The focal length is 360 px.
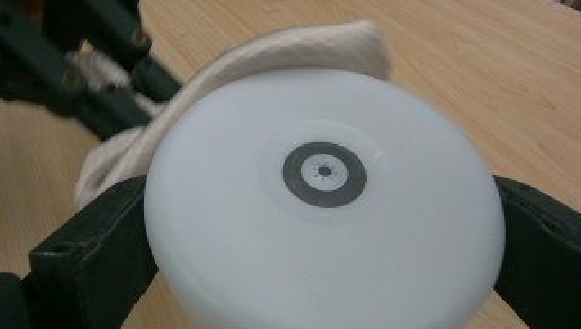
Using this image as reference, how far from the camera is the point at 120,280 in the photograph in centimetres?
6.8

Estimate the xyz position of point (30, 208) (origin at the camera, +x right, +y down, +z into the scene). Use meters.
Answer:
(-0.156, 0.027, 0.208)

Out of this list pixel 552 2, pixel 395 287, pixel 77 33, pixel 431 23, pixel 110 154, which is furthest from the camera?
pixel 552 2

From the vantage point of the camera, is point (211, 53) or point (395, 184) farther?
point (211, 53)

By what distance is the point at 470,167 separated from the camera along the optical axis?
3.10 inches

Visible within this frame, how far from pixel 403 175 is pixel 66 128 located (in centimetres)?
25.8

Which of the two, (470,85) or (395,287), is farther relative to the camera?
(470,85)

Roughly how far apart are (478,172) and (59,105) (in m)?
0.122

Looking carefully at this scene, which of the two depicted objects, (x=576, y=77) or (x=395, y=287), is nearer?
(x=395, y=287)

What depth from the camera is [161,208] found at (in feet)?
0.225

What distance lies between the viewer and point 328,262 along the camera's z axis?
2.41 inches

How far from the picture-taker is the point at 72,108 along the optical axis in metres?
0.115

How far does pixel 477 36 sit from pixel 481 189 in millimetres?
345

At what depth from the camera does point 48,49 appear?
0.108m

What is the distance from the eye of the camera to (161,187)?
0.071 meters

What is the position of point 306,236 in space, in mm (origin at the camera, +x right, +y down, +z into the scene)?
(3, 13, 64)

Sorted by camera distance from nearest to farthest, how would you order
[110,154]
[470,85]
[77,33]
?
[110,154], [77,33], [470,85]

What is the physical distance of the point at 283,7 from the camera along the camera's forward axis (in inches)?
14.98

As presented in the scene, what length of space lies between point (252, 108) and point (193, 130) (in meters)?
0.015

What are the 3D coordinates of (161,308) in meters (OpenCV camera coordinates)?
(-0.065, 0.072, 0.176)

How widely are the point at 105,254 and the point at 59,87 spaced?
2.74 inches

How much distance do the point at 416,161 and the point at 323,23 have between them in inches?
12.49

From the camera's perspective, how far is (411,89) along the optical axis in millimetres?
299
